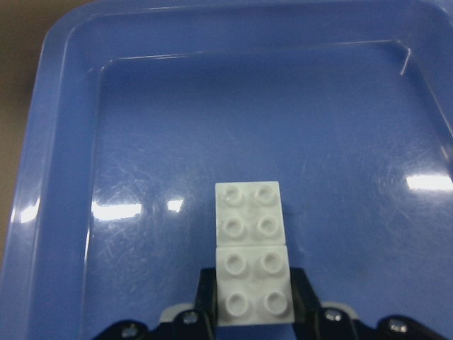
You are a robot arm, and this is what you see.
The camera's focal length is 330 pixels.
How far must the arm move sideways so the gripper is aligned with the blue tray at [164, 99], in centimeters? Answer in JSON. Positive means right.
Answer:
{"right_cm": -5}
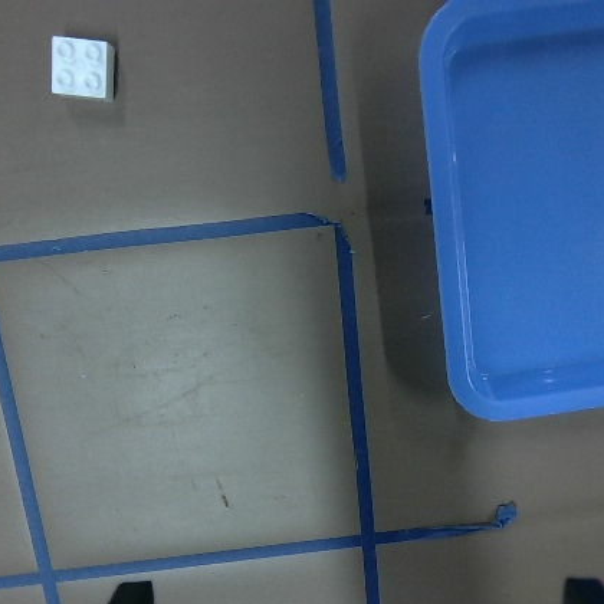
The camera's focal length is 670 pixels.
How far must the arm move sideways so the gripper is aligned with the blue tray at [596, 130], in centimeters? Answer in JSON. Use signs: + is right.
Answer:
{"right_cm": 17}
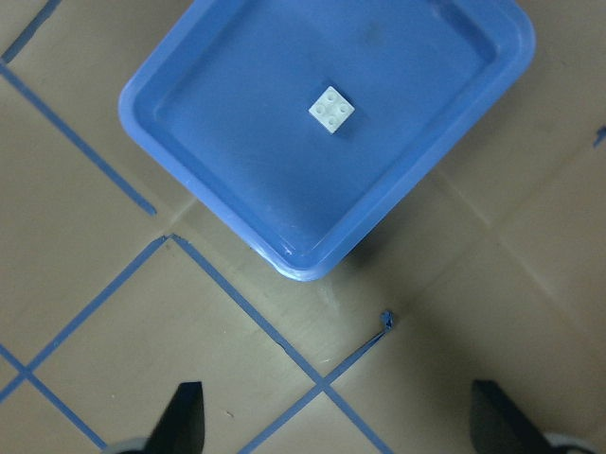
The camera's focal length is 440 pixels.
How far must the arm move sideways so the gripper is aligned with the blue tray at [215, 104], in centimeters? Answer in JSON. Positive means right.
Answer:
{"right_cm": -11}
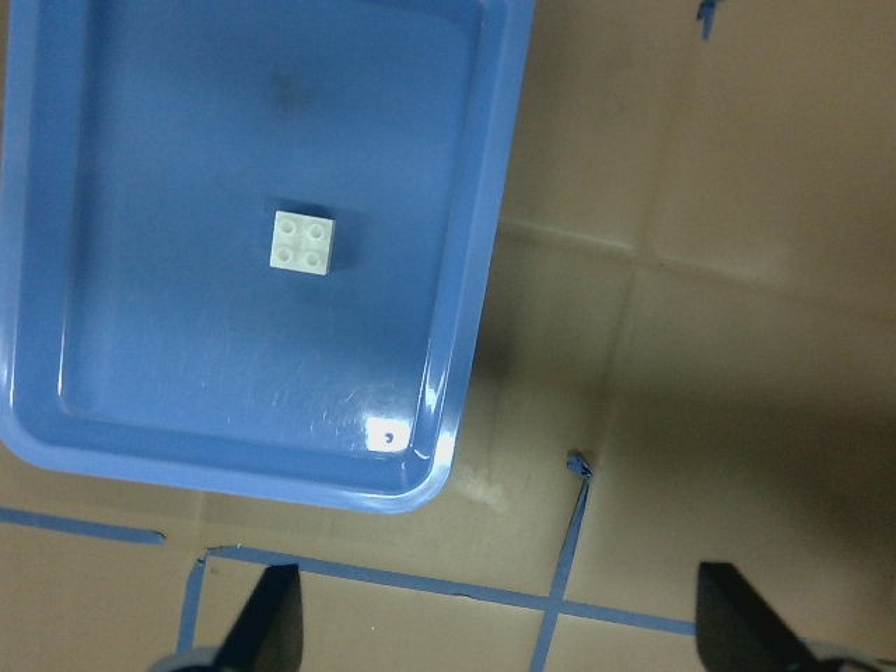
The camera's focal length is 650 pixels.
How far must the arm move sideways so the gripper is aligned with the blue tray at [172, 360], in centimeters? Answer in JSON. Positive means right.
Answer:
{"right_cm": -18}
